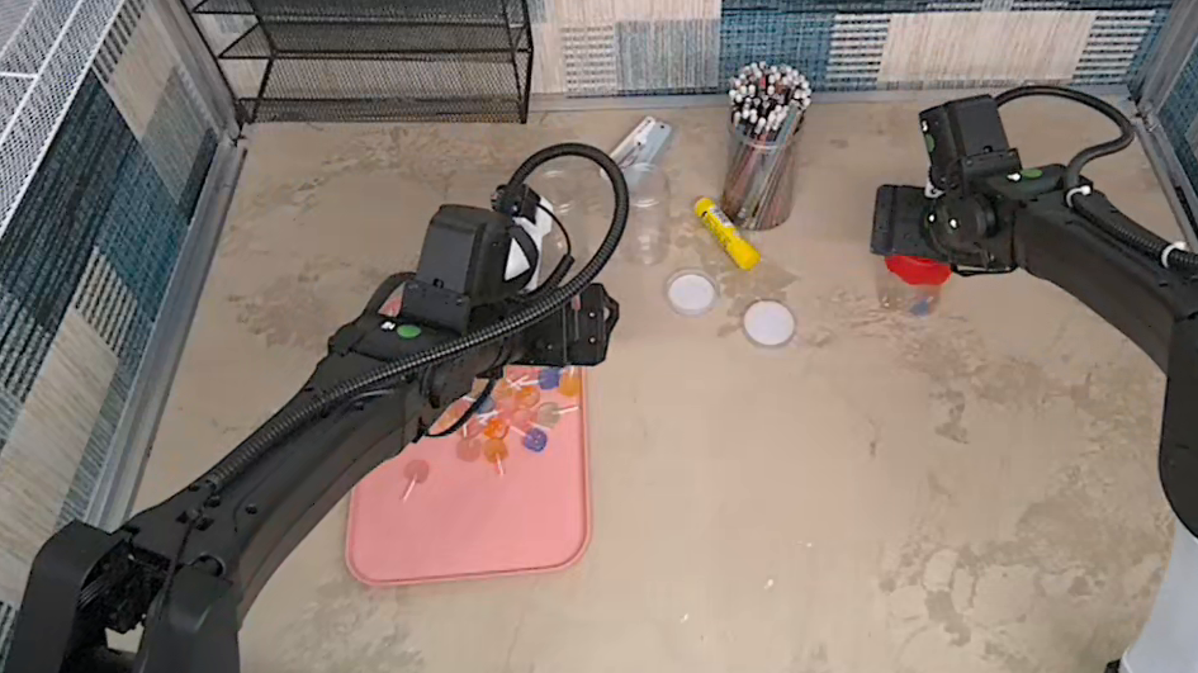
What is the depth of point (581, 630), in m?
0.838
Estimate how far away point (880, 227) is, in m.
0.911
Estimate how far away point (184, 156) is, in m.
1.181
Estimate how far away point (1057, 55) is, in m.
1.234
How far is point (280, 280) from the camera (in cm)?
107.5
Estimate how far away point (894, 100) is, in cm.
126.2
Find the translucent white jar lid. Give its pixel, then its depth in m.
(692, 294), 1.046 m
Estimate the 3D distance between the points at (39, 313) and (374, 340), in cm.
47.2
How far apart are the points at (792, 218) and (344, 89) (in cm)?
59.9
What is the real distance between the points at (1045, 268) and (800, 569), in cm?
37.4
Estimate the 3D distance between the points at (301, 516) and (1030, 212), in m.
0.509
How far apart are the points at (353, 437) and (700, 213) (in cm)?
60.8
